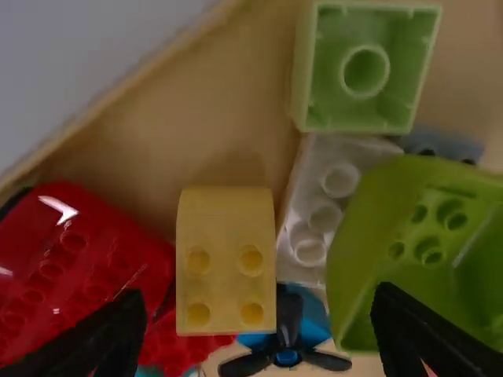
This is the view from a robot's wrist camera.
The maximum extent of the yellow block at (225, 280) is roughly 5.1 centimeters.
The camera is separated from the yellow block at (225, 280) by 10.1 centimeters.
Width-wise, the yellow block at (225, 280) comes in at 3.3 centimeters.
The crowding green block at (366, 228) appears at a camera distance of 10.0 centimeters.
